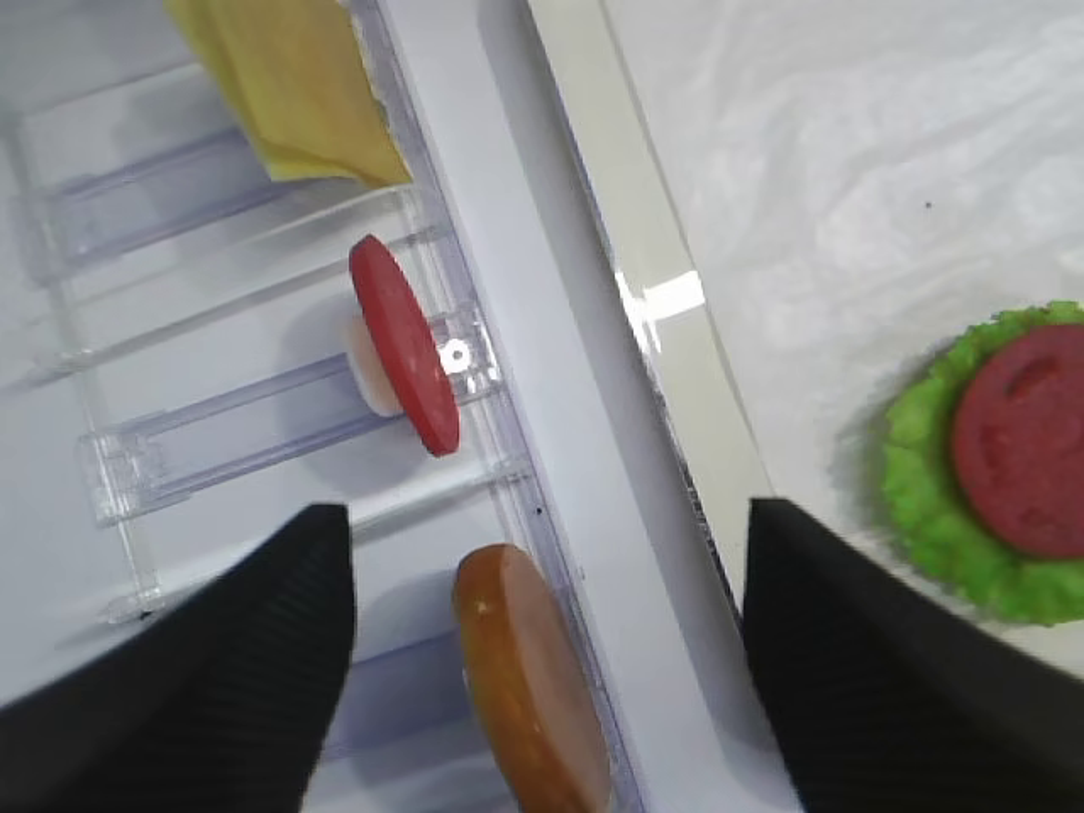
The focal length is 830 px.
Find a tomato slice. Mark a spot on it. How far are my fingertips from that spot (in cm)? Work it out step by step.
Where the fingertips would meet: pixel (551, 559), depth ≈ 12.1 cm
Tomato slice: pixel (1018, 424), depth ≈ 29.9 cm
Ahead = object depth - fingertip depth = 29.9 - 12.1 = 17.8 cm
Right of the fingertips ≈ 16.8 cm
Down from the fingertips ≈ -0.8 cm
Total distance = √(ahead² + right² + down²) = √(17.8² + 16.8² + (-0.8)²) = 24.5 cm
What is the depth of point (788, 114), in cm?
34.0
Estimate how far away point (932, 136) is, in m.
0.334
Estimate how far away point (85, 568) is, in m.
0.358
